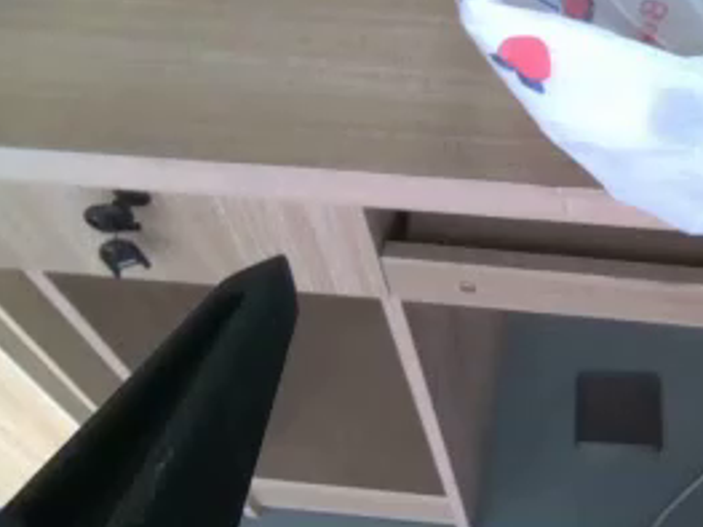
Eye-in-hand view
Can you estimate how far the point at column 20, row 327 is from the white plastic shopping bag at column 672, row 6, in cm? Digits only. 56.2
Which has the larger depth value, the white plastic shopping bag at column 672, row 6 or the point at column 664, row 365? point at column 664, row 365
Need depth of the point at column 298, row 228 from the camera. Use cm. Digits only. 57.1
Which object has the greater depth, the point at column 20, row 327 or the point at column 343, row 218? point at column 20, row 327
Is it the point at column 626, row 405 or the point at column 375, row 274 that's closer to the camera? point at column 375, row 274
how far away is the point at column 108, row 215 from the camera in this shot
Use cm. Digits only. 57.0
